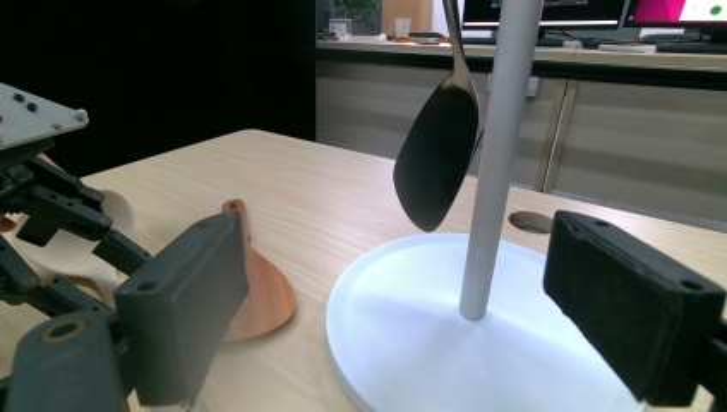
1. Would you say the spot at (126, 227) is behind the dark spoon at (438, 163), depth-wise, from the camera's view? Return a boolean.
True
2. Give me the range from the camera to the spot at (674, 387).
6.9 cm
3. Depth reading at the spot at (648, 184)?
123.6 cm
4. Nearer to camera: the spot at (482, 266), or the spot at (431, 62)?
The spot at (482, 266)
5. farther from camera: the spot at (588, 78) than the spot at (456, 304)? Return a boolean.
True
